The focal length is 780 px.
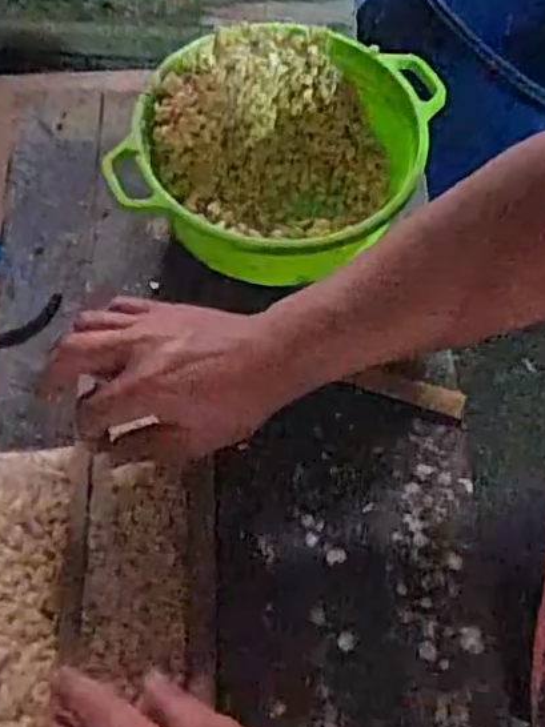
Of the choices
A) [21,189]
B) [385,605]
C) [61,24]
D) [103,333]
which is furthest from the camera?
[61,24]

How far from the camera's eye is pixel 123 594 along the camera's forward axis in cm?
47.5

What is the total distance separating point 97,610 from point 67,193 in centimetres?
34.6

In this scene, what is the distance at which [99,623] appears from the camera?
1.538 ft

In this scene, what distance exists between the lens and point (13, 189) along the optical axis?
65.1 centimetres

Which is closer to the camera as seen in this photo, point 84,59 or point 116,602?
point 116,602

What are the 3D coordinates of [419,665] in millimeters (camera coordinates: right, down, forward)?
(90, 185, 488)

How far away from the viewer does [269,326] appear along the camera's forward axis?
1.541 feet

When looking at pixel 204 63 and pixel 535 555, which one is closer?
pixel 535 555

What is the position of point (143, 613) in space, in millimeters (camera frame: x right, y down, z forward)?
(-76, 147, 468)

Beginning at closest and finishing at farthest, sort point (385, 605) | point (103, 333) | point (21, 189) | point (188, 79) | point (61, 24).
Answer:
point (103, 333) → point (385, 605) → point (188, 79) → point (21, 189) → point (61, 24)

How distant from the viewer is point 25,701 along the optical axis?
45.3cm

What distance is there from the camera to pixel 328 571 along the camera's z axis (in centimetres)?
51.4

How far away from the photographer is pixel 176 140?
22.87 inches

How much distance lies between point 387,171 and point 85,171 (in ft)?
0.831

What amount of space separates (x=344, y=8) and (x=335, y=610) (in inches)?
25.23

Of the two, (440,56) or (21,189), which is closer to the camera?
(21,189)

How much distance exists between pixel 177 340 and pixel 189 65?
24.9 centimetres

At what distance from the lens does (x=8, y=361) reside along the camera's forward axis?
57.9cm

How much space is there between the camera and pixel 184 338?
45.6cm

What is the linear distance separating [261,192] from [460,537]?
30.5 cm

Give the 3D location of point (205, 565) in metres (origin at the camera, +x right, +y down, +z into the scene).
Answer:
(-0.040, 0.122, 0.481)

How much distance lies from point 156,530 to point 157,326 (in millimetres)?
129
